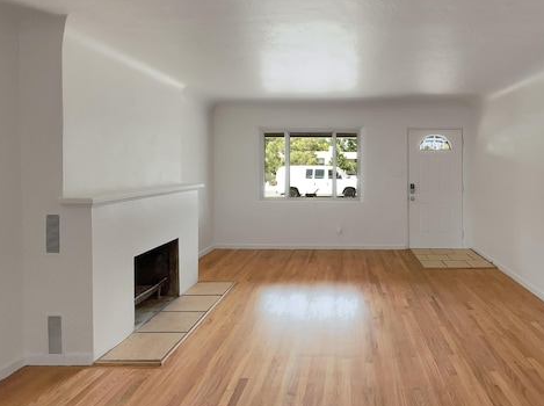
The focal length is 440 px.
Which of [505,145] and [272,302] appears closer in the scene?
[272,302]

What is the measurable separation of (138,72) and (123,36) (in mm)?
939

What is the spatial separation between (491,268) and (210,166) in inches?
179

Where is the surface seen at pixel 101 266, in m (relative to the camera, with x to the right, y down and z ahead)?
(-1.21, 0.45, 3.26)

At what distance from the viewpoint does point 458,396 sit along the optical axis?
2540 mm

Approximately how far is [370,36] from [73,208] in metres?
2.47

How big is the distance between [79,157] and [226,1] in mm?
1581

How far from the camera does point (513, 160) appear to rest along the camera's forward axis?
17.0ft

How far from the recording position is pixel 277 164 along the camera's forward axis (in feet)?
24.9

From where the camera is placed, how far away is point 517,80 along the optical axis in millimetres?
4786

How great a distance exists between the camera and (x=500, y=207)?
5.67 meters

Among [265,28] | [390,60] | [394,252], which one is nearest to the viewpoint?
[265,28]

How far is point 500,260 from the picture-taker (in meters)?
5.67

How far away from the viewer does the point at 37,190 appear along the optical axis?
3144 millimetres

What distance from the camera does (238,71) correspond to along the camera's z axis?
464 centimetres

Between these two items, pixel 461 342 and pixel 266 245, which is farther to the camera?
pixel 266 245

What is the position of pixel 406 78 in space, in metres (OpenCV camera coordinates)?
(1.54, -1.43, 4.88)

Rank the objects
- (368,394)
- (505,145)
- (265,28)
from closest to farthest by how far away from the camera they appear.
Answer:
(368,394) → (265,28) → (505,145)

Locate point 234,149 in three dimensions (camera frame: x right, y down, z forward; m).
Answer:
(-0.61, -0.91, 7.47)

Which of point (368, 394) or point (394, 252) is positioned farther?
point (394, 252)

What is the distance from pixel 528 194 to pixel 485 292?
4.02 feet

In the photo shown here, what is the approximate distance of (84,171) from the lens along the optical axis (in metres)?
3.37

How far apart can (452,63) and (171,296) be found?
3.73m
